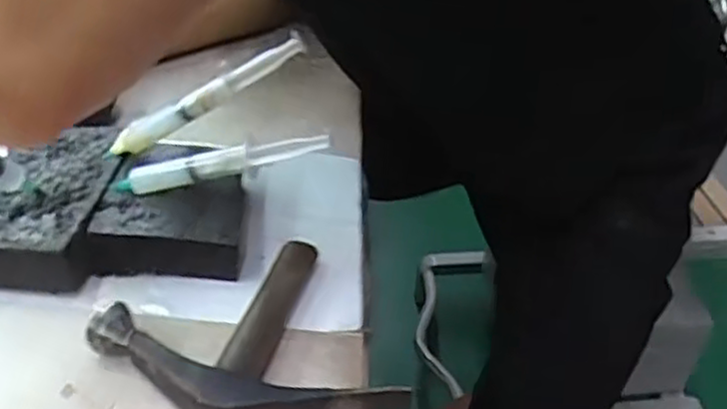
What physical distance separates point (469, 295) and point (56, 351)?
1076 millimetres

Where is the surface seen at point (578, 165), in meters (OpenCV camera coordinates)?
(0.202, -0.037, 0.685)

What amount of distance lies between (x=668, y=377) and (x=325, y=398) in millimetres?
898

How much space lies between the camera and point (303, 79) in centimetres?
61.5

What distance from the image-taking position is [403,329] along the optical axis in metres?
1.430

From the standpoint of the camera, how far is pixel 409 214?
1297 millimetres

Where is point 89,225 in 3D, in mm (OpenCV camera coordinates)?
(-162, 13, 431)

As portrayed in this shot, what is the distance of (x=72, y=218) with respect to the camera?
0.435 m

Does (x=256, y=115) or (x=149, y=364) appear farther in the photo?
(x=256, y=115)

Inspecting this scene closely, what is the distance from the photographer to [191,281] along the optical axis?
445 mm

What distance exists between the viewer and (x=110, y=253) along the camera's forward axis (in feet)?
1.413

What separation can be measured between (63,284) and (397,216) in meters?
0.900

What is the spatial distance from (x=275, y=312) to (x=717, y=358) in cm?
136.2

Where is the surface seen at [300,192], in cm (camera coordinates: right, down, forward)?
(-4.5, -0.9, 51.9)

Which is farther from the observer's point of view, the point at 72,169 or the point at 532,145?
the point at 532,145

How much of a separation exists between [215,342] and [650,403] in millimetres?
915

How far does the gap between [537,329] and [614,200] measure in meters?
0.168

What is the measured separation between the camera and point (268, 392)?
0.362 m

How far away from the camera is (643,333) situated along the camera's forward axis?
0.765 meters

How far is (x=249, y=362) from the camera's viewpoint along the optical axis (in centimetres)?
38.4

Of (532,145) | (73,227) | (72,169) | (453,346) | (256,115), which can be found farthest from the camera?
(453,346)

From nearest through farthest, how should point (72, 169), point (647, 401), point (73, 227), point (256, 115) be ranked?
1. point (73, 227)
2. point (72, 169)
3. point (256, 115)
4. point (647, 401)

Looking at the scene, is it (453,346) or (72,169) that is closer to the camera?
(72,169)
